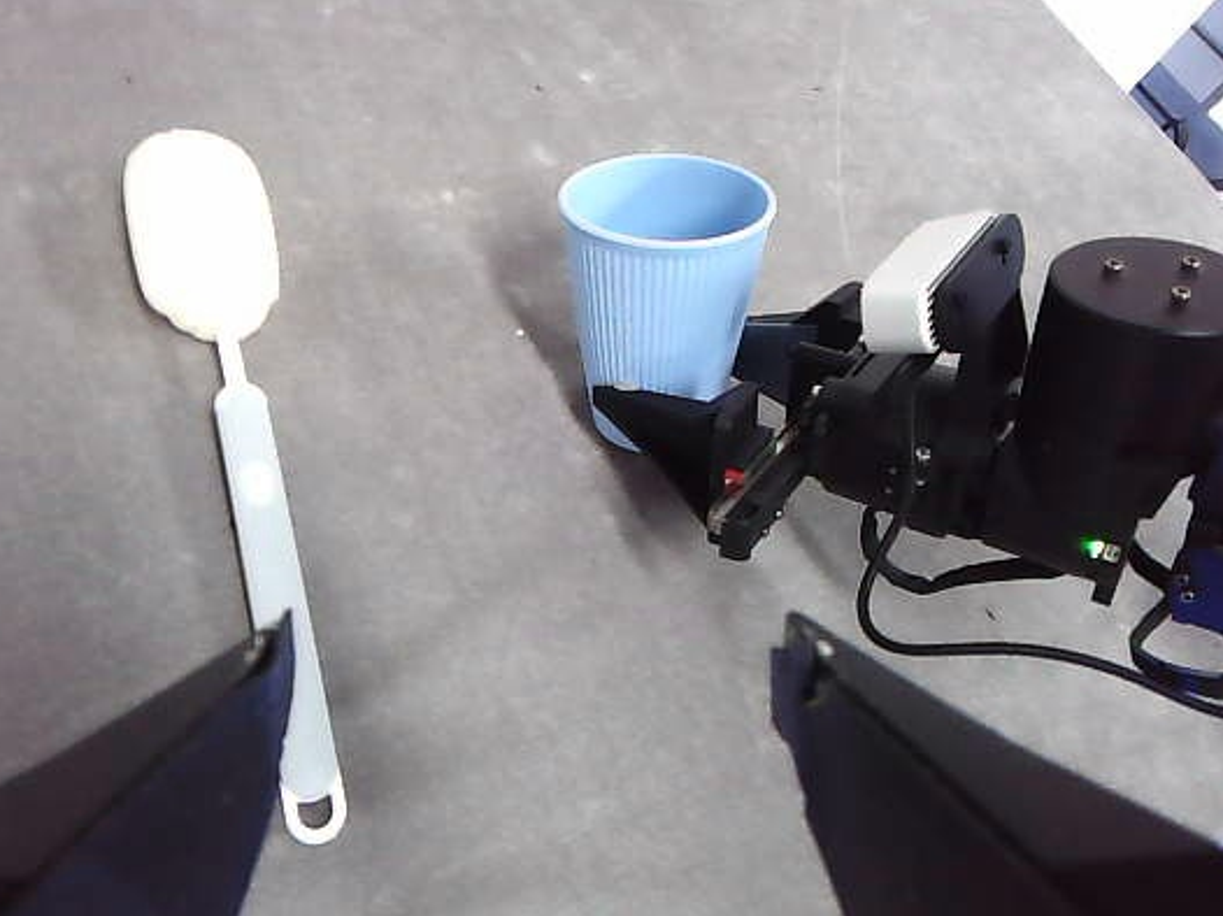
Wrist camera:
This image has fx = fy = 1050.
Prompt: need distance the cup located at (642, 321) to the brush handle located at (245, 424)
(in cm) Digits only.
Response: 15.5

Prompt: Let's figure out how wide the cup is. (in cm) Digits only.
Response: 7.2

